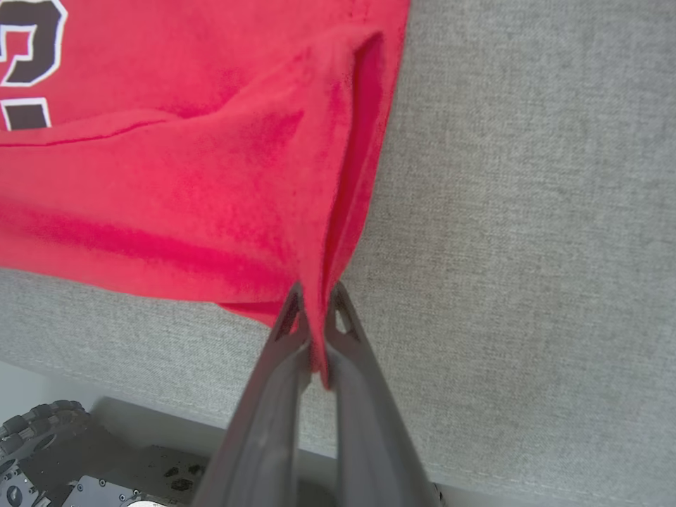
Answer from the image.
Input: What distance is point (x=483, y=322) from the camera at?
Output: 120 mm
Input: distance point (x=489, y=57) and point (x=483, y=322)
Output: 89 mm
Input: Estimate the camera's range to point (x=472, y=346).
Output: 121 mm
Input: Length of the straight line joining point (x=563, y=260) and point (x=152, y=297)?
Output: 153 mm
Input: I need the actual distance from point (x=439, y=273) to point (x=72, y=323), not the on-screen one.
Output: 163 mm
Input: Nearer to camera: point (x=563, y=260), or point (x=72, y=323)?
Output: Point (x=563, y=260)
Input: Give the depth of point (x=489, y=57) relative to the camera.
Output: 115 mm
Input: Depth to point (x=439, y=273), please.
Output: 122 mm
